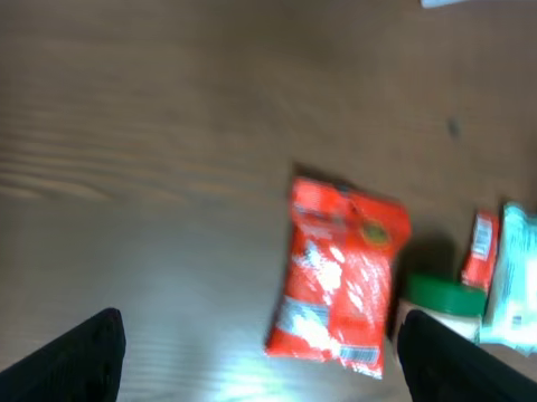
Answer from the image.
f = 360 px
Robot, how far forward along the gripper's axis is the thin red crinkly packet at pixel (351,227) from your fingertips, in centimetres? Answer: 20.9 centimetres
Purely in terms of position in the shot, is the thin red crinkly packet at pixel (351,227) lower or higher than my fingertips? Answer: higher
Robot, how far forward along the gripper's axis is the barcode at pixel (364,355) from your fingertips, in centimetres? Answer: 16.1 centimetres
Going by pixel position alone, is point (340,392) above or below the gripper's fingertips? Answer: below
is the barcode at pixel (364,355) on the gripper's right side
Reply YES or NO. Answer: YES
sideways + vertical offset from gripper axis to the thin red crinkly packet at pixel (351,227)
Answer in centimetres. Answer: 8.3 centimetres to the right; 9.1 centimetres down
